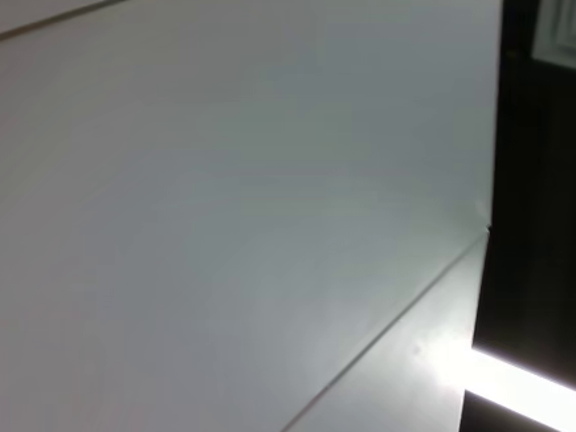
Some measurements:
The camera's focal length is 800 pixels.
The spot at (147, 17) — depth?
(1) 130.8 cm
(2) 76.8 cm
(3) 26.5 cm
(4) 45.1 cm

(4) 45.1 cm

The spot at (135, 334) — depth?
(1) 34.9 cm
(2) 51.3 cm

(2) 51.3 cm

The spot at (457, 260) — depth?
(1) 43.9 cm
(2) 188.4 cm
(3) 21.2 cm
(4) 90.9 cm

(4) 90.9 cm

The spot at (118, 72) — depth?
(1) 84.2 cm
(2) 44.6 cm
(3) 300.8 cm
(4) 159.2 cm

(2) 44.6 cm

